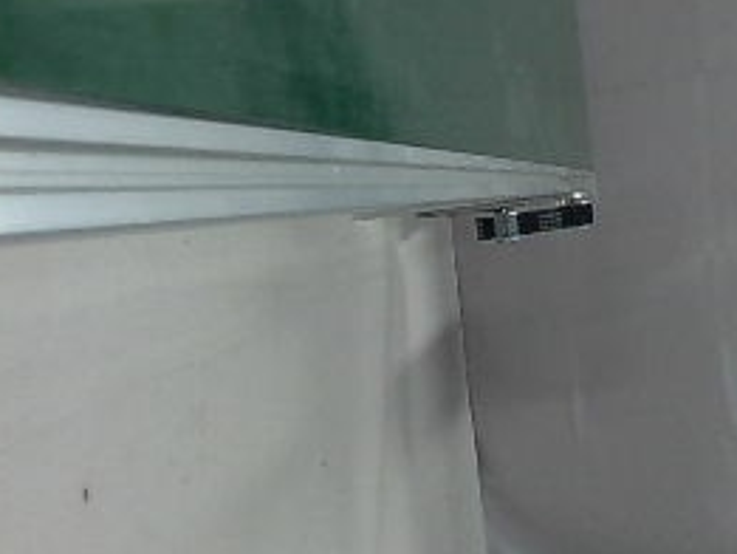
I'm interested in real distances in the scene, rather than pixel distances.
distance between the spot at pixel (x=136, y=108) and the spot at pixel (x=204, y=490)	56 centimetres
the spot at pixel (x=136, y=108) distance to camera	22 centimetres
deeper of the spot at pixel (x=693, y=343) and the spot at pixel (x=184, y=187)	the spot at pixel (x=693, y=343)
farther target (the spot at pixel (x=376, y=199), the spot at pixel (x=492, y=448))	the spot at pixel (x=492, y=448)
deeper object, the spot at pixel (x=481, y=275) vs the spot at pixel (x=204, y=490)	the spot at pixel (x=481, y=275)
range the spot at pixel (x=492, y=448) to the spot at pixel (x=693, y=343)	27 centimetres
